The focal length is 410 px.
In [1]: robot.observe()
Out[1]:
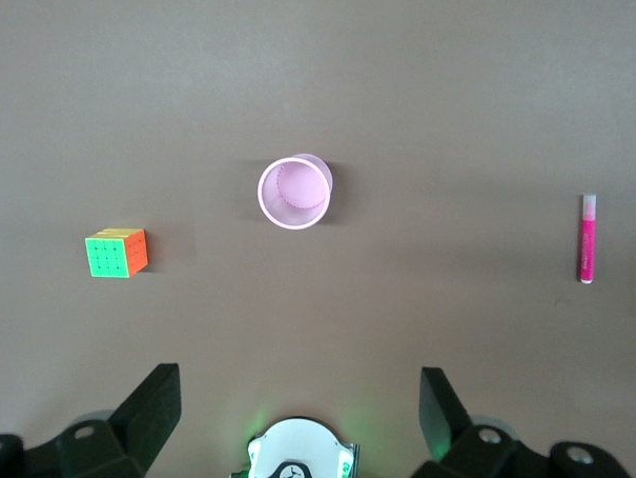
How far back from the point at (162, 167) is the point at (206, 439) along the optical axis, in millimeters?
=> 137 mm.
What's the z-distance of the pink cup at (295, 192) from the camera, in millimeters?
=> 595 mm.
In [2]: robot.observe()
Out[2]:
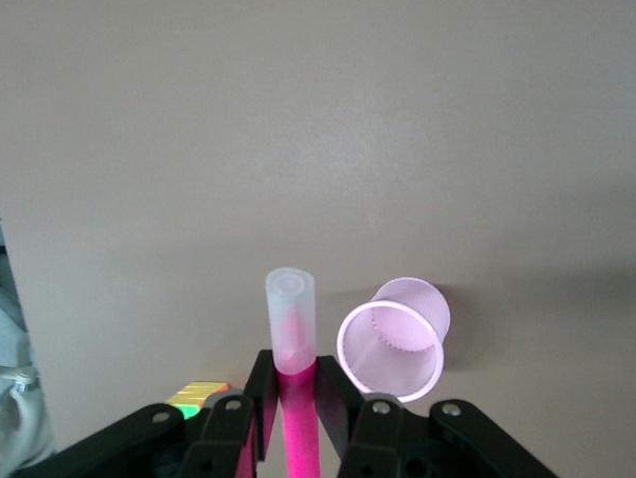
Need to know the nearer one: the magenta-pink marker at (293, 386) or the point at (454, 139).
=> The magenta-pink marker at (293, 386).
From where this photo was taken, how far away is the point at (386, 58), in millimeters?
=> 395 mm.
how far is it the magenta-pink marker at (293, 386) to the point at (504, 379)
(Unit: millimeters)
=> 331 mm.
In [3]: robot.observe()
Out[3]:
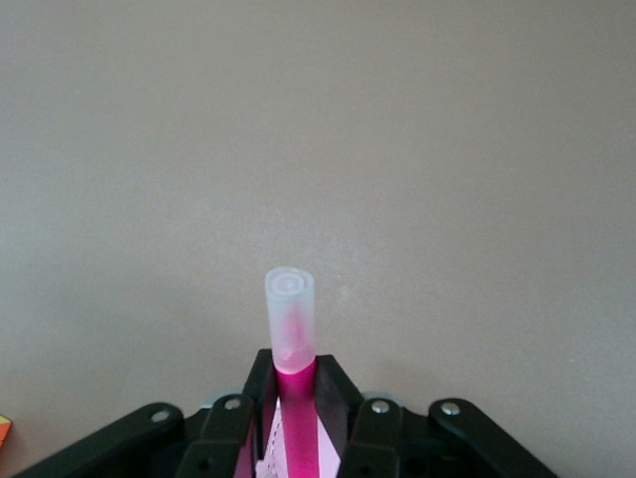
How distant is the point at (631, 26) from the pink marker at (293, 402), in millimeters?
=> 364 mm.
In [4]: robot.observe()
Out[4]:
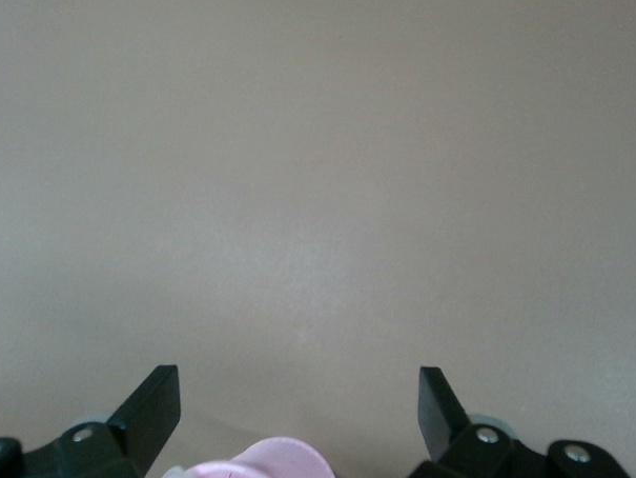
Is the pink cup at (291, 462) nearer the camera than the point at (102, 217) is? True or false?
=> True.
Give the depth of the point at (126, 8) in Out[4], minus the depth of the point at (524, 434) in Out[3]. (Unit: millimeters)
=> 188 mm.
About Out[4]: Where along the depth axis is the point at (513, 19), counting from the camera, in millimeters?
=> 342 mm.
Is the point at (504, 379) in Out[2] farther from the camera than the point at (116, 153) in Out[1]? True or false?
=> False.
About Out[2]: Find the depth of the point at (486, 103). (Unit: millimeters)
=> 367 mm.
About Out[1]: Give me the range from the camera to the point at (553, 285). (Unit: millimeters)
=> 605 mm.
